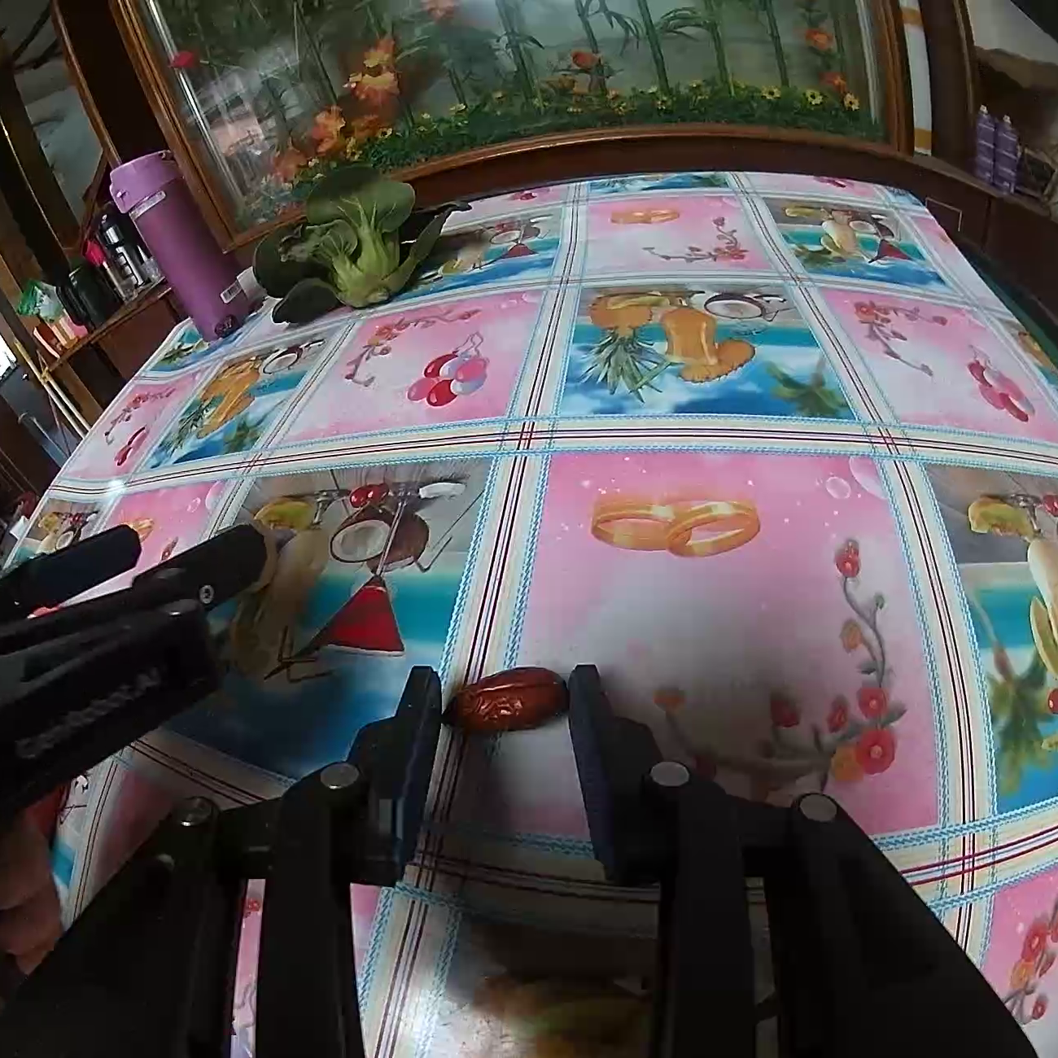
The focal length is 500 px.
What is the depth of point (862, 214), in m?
0.26
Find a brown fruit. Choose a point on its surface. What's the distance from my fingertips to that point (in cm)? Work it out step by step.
Where the fingertips would meet: at (507, 688), depth ≈ 12.9 cm
Brown fruit: at (516, 699), depth ≈ 11.7 cm
Ahead = object depth - fingertip depth = 11.7 - 12.9 = -1.2 cm
Right of the fingertips ≈ 0.2 cm
Down from the fingertips ≈ 0.0 cm
Straight-line distance = √(ahead² + right² + down²) = √((-1.2)² + 0.2² + 0.0²) = 1.2 cm
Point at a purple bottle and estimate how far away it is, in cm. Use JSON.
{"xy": [150, 192], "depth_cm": 27.9}
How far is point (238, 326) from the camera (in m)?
0.40
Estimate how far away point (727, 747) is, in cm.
11.0
